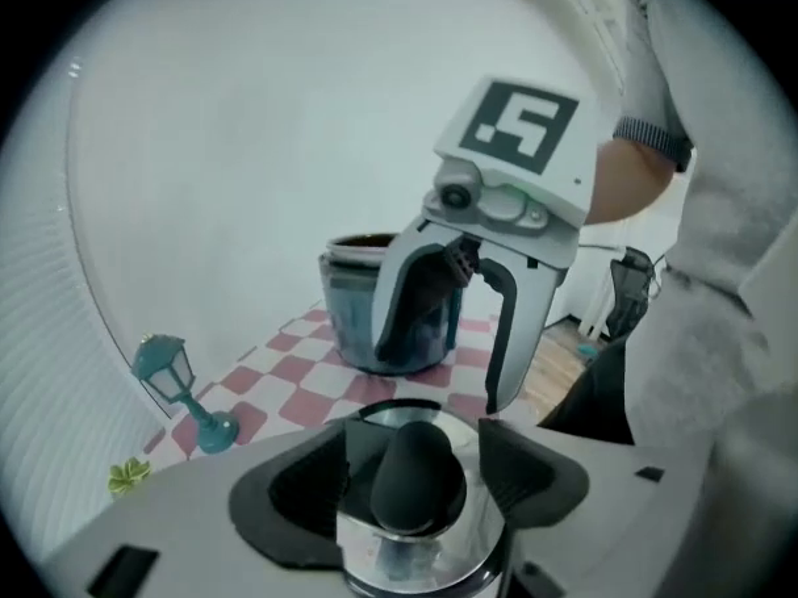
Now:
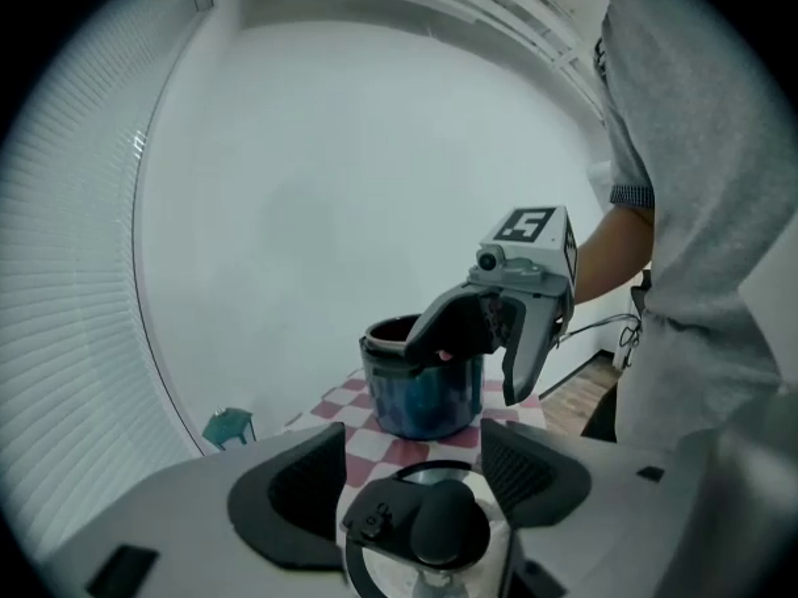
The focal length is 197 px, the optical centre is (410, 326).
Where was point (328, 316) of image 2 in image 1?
[290, 239]
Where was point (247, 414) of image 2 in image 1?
[179, 340]
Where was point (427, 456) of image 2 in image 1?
[394, 394]
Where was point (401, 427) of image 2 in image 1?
[365, 361]
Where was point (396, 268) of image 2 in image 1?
[372, 190]
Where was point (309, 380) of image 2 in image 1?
[268, 313]
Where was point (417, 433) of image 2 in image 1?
[383, 367]
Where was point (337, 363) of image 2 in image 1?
[299, 294]
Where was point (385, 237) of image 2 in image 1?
[364, 153]
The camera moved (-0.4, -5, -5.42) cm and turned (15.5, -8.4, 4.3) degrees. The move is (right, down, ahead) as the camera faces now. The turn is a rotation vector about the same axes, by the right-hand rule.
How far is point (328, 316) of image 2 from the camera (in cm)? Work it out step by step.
Match in image 1: (290, 239)
Lens distortion: too large to triangulate
Depth ≈ 69.4 cm
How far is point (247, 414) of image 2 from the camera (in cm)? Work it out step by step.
Match in image 1: (179, 340)
Lens distortion: too large to triangulate
Depth ≈ 23.9 cm
